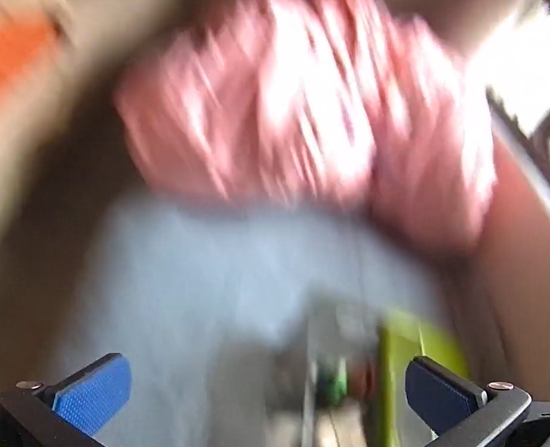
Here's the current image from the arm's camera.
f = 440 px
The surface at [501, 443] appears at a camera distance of 74 millimetres.
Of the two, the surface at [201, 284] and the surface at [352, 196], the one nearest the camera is the surface at [201, 284].
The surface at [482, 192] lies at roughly 960 millimetres from the camera.
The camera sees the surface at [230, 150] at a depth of 815 millimetres.
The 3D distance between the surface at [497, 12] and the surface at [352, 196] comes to 904 millimetres.
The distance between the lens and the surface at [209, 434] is 521 millimetres.
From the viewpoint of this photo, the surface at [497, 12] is 1263 millimetres away.
